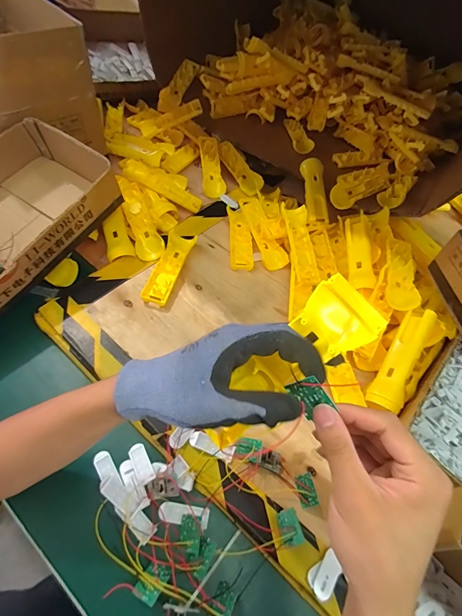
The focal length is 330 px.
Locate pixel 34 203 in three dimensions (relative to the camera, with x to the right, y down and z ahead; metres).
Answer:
(-0.340, -0.181, 0.567)

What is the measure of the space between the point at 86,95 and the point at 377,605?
0.800 m

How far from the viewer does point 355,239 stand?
60.1cm

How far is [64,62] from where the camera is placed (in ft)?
1.850

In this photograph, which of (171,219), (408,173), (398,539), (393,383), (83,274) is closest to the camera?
(398,539)

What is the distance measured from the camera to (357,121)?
80.1 centimetres

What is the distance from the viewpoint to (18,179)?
58.9 centimetres

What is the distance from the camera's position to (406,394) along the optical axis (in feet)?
1.509

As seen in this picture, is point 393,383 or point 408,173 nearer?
point 393,383

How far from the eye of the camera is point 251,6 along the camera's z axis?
3.042ft

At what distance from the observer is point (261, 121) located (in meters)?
0.857

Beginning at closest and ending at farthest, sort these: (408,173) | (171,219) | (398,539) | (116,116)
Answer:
1. (398,539)
2. (171,219)
3. (408,173)
4. (116,116)

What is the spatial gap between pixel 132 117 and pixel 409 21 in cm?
99.0

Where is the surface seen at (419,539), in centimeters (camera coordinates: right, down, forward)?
(11.1, 13.7, 19.3)

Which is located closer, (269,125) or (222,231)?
(222,231)

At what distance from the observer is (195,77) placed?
0.842 metres

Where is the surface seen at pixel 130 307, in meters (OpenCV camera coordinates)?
(-0.163, -0.001, 0.532)

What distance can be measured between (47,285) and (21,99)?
1.038 feet

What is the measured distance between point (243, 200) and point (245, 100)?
387 millimetres

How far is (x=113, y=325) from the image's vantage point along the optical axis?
1.665 ft

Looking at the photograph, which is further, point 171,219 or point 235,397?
point 171,219

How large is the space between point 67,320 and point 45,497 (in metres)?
0.239

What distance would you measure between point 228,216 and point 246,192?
0.104 metres
